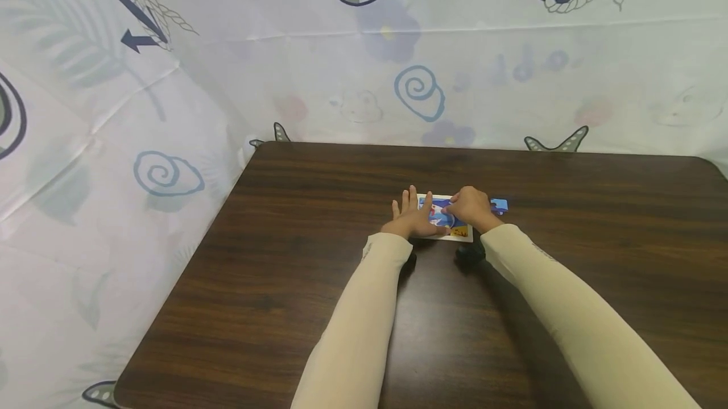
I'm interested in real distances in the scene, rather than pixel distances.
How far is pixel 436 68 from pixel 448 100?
0.245 ft

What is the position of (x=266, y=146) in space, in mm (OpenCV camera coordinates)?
(-279, -170, 718)

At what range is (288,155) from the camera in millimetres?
688

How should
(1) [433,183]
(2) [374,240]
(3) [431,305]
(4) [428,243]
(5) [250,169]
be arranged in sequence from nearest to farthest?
(2) [374,240]
(3) [431,305]
(4) [428,243]
(1) [433,183]
(5) [250,169]

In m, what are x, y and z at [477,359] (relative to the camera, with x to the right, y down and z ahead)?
(0.147, 0.242, 0.385)

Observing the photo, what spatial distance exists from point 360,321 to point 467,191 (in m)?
0.297

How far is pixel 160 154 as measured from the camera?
1.509 feet

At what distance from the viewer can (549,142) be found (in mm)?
605

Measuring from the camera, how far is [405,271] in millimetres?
463

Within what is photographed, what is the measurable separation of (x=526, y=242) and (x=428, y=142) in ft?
1.219

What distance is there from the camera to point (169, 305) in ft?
1.528

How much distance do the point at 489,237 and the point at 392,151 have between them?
14.10 inches

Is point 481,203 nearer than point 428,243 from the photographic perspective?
Yes

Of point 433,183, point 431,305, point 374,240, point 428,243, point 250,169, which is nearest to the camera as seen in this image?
point 374,240

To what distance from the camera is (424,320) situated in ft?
1.374

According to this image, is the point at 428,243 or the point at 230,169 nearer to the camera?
the point at 428,243

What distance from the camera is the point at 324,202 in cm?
57.6

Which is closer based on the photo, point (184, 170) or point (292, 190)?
point (184, 170)

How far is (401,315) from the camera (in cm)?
42.4

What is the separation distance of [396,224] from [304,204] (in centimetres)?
23.4

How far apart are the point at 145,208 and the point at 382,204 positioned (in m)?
0.396

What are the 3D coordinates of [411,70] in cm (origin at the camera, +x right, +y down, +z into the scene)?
(7.3, -28.1, 51.2)

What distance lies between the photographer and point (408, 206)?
524 millimetres
